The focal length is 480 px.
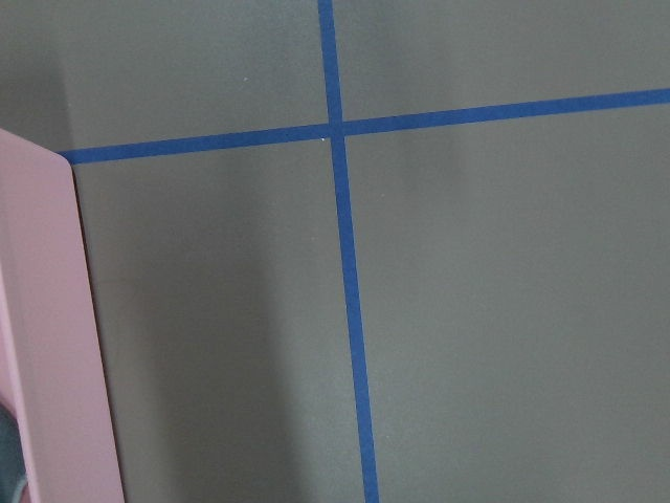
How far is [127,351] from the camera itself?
34.7 cm

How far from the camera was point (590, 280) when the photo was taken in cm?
34.5

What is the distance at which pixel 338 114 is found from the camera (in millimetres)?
340

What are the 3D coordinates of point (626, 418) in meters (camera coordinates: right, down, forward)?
(0.210, 0.122, 0.349)

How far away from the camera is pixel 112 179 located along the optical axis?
34.2 centimetres

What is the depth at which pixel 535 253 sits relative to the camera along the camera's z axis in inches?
13.54

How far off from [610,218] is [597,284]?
48 mm

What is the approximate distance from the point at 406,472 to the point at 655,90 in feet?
1.06

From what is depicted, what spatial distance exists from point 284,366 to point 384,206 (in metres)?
0.14

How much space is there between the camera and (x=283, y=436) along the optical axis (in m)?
0.35

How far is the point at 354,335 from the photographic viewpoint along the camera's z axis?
0.35 metres

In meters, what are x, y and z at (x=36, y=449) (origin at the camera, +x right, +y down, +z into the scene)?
(-0.155, 0.103, 0.248)

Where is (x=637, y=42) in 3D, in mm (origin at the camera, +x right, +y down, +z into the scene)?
(210, -145, 337)

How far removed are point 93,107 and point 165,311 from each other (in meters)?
0.15

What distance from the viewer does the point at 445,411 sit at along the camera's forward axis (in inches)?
13.76

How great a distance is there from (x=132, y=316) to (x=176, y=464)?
0.368 ft

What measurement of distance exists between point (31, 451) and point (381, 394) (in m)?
0.21

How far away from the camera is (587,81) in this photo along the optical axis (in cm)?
33.8
